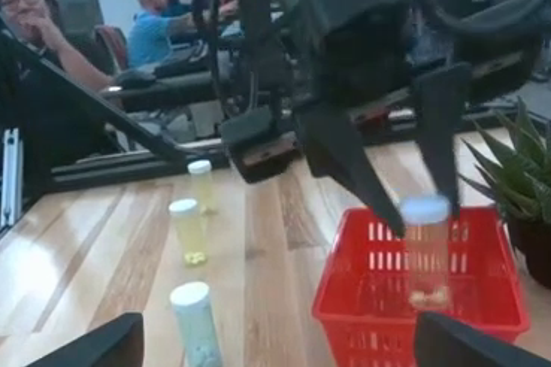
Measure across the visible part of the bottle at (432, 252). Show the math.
Real size: about 2.2 cm
Opposite edges: (406, 256), (449, 251)
Size in the image = sqrt((449 - 406)^2 + (256 - 251)^2) = 43 px
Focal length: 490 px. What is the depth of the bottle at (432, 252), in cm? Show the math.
Depth = focal length * real size / size in the image = 490 * 2.2 / 43 = 25.1 cm
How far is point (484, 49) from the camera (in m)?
0.26
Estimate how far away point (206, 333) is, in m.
0.32
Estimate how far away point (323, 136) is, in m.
0.27
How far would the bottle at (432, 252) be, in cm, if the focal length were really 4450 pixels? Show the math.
Depth = focal length * real size / size in the image = 4450 * 2.2 / 43 = 227.7 cm
